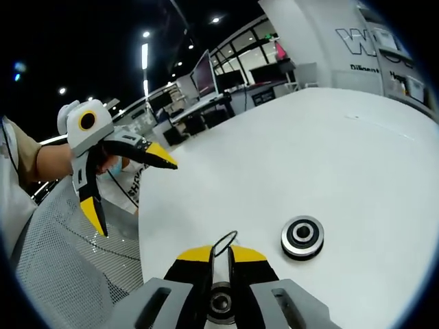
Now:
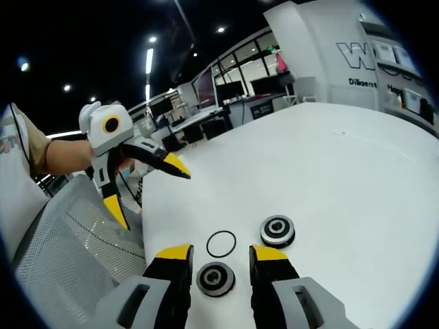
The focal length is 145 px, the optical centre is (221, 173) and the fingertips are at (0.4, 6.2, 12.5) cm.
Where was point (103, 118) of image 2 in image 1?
[78, 116]
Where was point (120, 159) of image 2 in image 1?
[103, 157]
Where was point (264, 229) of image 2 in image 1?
[286, 235]
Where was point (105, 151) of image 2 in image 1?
[85, 151]
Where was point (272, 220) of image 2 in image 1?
[296, 223]
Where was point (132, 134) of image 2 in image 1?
[112, 129]
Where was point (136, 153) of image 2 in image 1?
[119, 149]
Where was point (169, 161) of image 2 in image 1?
[151, 151]
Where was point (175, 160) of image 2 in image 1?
[158, 150]
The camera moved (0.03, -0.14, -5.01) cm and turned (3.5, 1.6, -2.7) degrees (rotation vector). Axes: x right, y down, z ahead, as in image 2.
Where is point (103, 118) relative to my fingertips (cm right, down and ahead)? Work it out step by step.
Same point in image 1: (78, 116)
Lens distortion: too large to triangulate
Depth by eye: about 14.1 cm
Right of the camera: about -16.5 cm
Down from the camera: about -7.6 cm
From the fingertips = (right, down, depth) - fingertips = (-16.5, -7.6, 14.1) - (0.4, 6.2, 12.5) = (-16.9, -13.8, 1.6) cm
Would closing now pinch that exact spot? no
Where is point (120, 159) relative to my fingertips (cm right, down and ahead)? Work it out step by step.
Same point in image 1: (103, 157)
Lens distortion: too large to triangulate
Depth by eye: about 21.5 cm
Right of the camera: about -18.3 cm
Down from the camera: about -2.5 cm
From the fingertips = (right, down, depth) - fingertips = (-18.3, -2.5, 21.5) - (0.4, 6.2, 12.5) = (-18.7, -8.7, 9.0) cm
Would closing now pinch that exact spot? no
